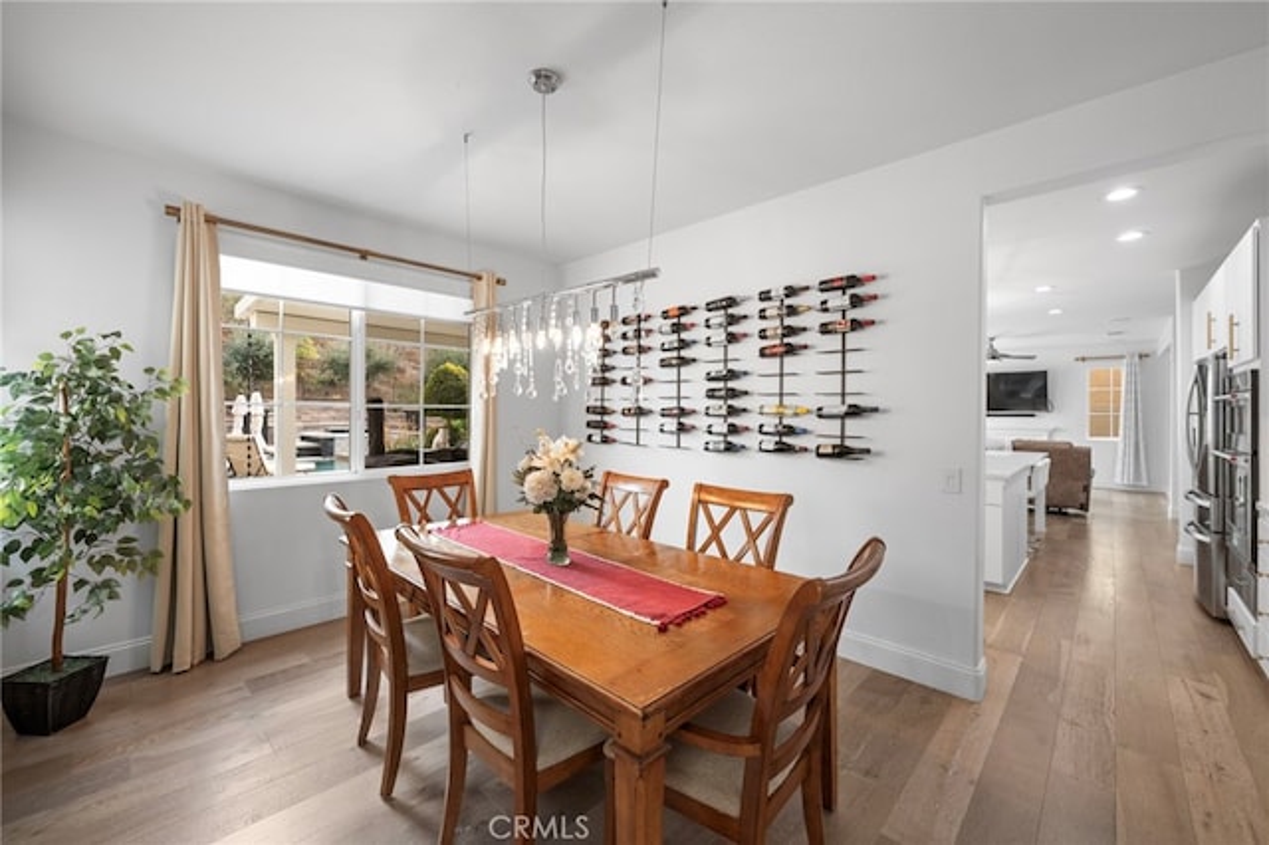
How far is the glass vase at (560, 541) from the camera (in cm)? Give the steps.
Edges: (556, 510), (559, 566)
True size ≈ 22.7 cm
Size in pixels = sqrt((559 - 556)^2 + (566 - 510)^2) = 56 px
Focal length ≈ 530 px
Depth = focal length * true size / size in pixels = 530 * 22.7 / 56 = 214.8 cm
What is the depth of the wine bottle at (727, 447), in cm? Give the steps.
Edges: (703, 447), (746, 447)
True size ≈ 28.2 cm
Size in pixels = 746 - 703 = 43 px
Depth = focal length * true size / size in pixels = 530 * 28.2 / 43 = 347.6 cm
